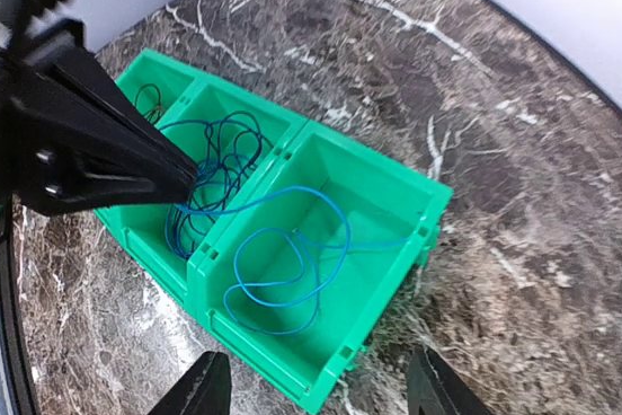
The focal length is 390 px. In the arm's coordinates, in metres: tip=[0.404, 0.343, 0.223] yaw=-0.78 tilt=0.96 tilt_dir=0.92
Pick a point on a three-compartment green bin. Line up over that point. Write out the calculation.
Three-compartment green bin: pixel (391, 204)
Where the gripper would land: (371, 369)
Offset right in the image ≈ 0.024 m
Offset up in the image ≈ 0.128 m
Image right, in the arm's axes = (cos(yaw), sin(yaw)) = (cos(-0.78), sin(-0.78)) = (0.711, -0.703)
Image up, in the arm's axes = (-sin(yaw), cos(yaw)) = (0.703, 0.711)
Move = offset right × image right + offset up × image up = 0.024 × (0.711, -0.703) + 0.128 × (0.703, 0.711) = (0.107, 0.074) m
Goal = tip + move = (0.404, 0.343) + (0.107, 0.074) = (0.511, 0.417) m
Distance to move = √(0.107² + 0.074²) = 0.130 m
Lined up before moving (within 0.02 m)? 0.130 ≥ 0.02, so no
